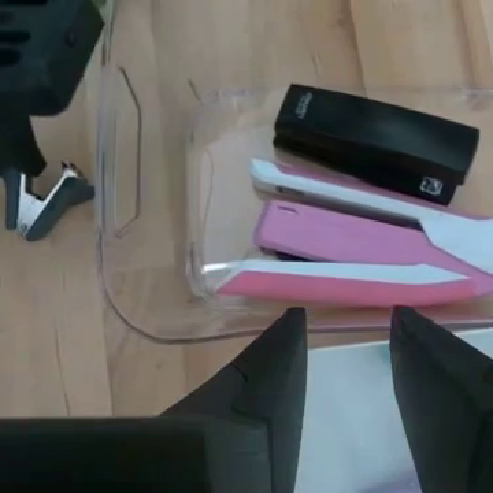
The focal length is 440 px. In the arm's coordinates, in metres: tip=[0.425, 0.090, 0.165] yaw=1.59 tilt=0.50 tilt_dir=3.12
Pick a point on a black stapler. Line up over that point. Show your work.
Black stapler: pixel (375, 141)
Going straight down, the gripper lands at: (319, 317)
Error right in the picture ≈ 0.029 m
Error up in the picture ≈ 0.096 m
Picture right, in the arm's axes = (cos(yaw), sin(yaw)) = (cos(1.59), sin(1.59)) = (-0.019, 1.000)
Picture up, in the arm's axes = (-sin(yaw), cos(yaw)) = (-1.000, -0.019)
Move = error right × picture right + error up × picture up = 0.029 × (-0.019, 1.000) + 0.096 × (-1.000, -0.019) = (-0.097, 0.027) m
New position = tip + move = (0.425, 0.090) + (-0.097, 0.027) = (0.328, 0.117) m
Distance to move = √((-0.097)² + 0.027²) = 0.101 m
Already lined up (within 0.02 m)? 0.101 ≥ 0.02, so no
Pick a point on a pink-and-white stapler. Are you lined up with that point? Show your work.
Pink-and-white stapler: pixel (375, 254)
Going straight down, the gripper lands at: (319, 317)
Error right in the picture ≈ 0.031 m
Error up in the picture ≈ 0.036 m
Picture right, in the arm's axes = (cos(yaw), sin(yaw)) = (cos(1.59), sin(1.59)) = (-0.019, 1.000)
Picture up, in the arm's axes = (-sin(yaw), cos(yaw)) = (-1.000, -0.019)
Move = error right × picture right + error up × picture up = 0.031 × (-0.019, 1.000) + 0.036 × (-1.000, -0.019) = (-0.037, 0.030) m
New position = tip + move = (0.425, 0.090) + (-0.037, 0.030) = (0.388, 0.120) m
Distance to move = √((-0.037)² + 0.030²) = 0.048 m
Lined up (within 0.02 m)? 0.048 ≥ 0.02, so no
